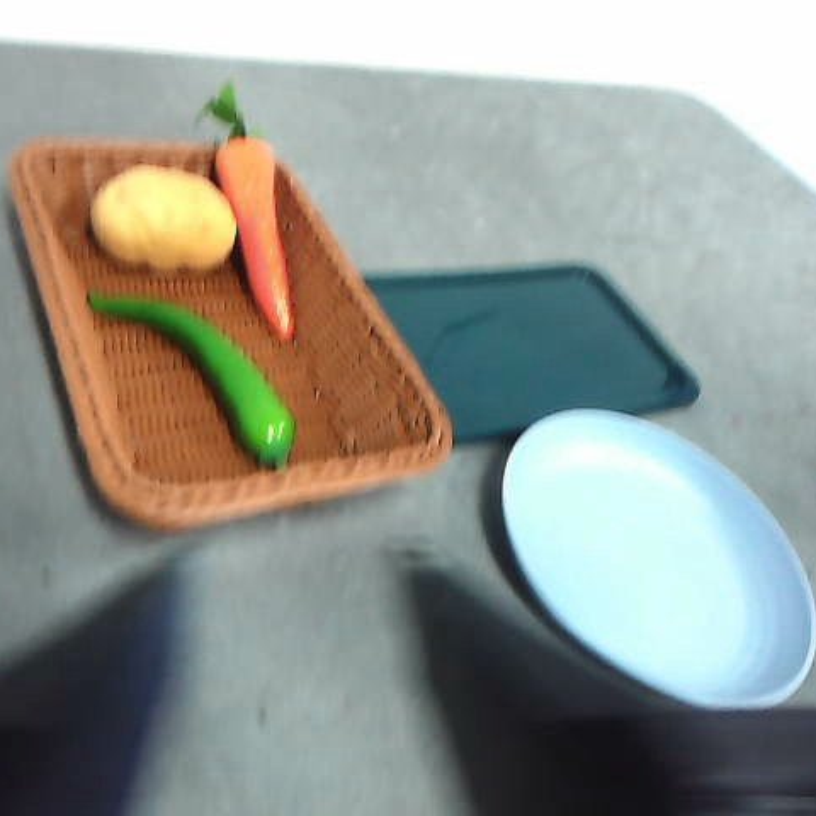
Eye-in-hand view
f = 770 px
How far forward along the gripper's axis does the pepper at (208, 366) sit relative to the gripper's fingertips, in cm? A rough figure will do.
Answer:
32 centimeters.
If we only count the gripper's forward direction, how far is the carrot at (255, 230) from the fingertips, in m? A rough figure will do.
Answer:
0.41 meters.
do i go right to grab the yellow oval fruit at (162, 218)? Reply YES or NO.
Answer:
NO.
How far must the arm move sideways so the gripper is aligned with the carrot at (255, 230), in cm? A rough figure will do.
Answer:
3 centimeters to the left.
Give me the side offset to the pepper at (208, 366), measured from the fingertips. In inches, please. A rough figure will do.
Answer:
2 inches to the left.
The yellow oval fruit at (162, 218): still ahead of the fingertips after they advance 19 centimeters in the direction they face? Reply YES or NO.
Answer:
YES.
